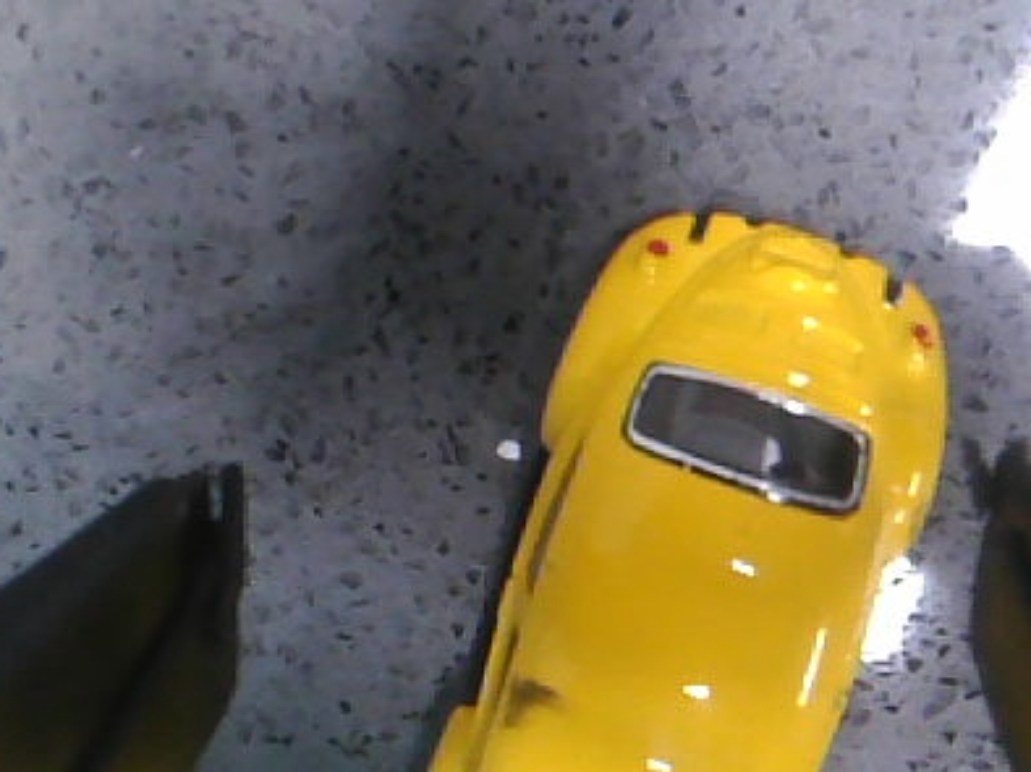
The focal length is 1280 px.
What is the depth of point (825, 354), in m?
0.145
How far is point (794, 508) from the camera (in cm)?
13.8
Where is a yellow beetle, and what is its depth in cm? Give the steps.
Location: (744, 412)
Edge pixels: (515, 556), (854, 666)
Span in pixels = √((854 - 515)² + (666 - 556)²) = 356 px
True span ≈ 4.0 cm
Depth = focal length × true span / span in pixels = 1280 × 4.0 / 356 = 14.4 cm
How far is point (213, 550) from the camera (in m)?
0.107
